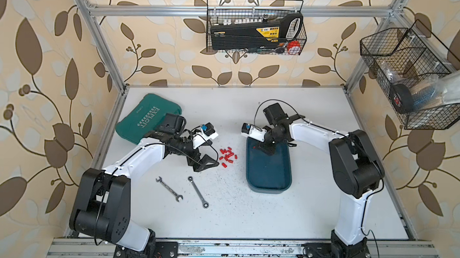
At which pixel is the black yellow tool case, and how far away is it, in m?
(270, 33), 0.849 m
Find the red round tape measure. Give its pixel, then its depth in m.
(293, 47), 0.878 m
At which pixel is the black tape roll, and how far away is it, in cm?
(401, 98), 67.8 cm
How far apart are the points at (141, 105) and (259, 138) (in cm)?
56.5
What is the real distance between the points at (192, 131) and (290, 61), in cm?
64.5
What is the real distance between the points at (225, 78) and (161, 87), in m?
0.34
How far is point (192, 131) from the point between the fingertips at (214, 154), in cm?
14.3
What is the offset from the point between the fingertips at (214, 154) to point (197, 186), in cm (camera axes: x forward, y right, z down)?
5.8, -6.5, 13.1
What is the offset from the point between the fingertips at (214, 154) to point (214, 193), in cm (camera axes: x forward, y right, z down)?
4.3, -0.3, 15.4
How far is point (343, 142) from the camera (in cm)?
54.0
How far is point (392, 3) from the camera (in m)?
0.92
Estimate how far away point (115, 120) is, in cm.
113.1
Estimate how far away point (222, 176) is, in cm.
93.0
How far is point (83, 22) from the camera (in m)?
0.96
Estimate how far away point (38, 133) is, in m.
0.72
